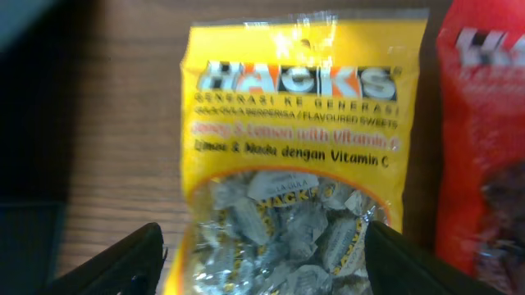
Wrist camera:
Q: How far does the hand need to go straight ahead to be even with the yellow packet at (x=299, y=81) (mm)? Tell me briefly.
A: 50 millimeters in the pointing direction.
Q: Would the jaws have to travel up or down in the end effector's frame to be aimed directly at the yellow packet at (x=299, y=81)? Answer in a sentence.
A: In the gripper's own frame, pointing straight at the yellow packet at (x=299, y=81) requires the gripper to move up.
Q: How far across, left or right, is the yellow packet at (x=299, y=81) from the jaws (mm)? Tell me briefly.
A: Roughly 18 millimeters right for the yellow packet at (x=299, y=81).
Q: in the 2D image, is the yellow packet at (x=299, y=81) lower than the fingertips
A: No.
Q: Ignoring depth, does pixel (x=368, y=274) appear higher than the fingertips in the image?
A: No.
